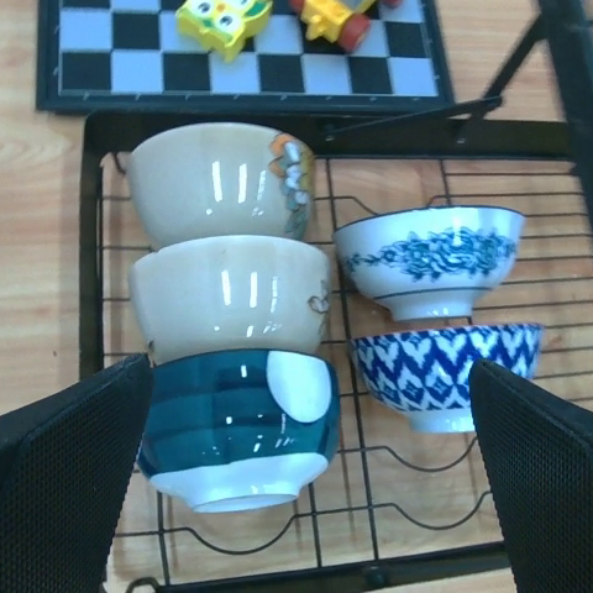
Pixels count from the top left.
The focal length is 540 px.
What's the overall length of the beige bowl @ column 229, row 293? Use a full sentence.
A ruler laid along the beige bowl @ column 229, row 293 would read about 10.2 cm.
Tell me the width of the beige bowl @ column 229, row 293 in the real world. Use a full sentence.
The estimated width of the beige bowl @ column 229, row 293 is 5.4 cm.
